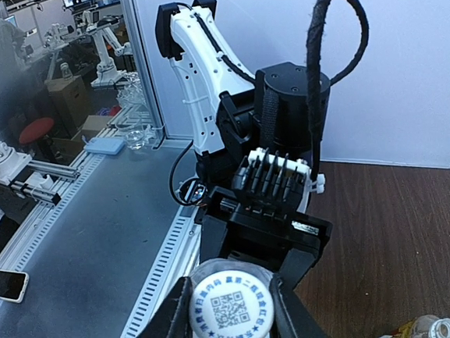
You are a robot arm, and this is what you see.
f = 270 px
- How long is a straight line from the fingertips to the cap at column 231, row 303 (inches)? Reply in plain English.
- The distance separating the cap at column 231, row 303 from the fingertips is 0.6 inches.
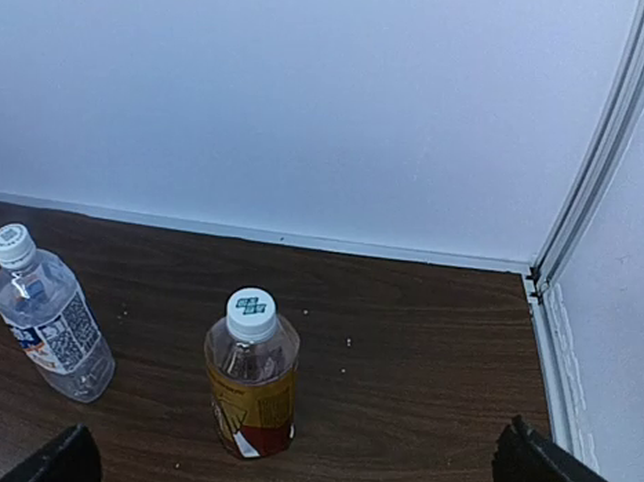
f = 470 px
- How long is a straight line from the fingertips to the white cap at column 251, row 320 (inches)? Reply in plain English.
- The distance separating the white cap at column 251, row 320 from the fingertips is 7.1 inches.
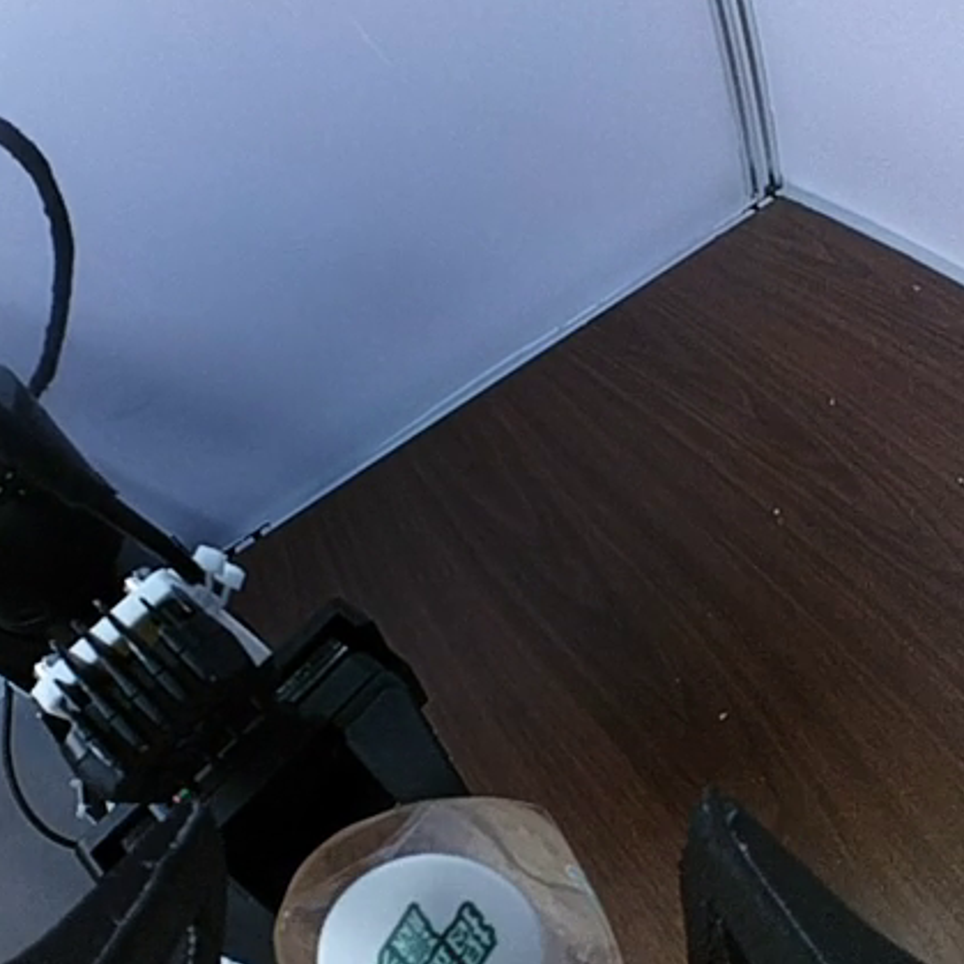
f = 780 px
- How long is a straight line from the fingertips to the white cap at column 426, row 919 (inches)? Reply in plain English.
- The distance separating the white cap at column 426, row 919 from the fingertips is 0.4 inches.
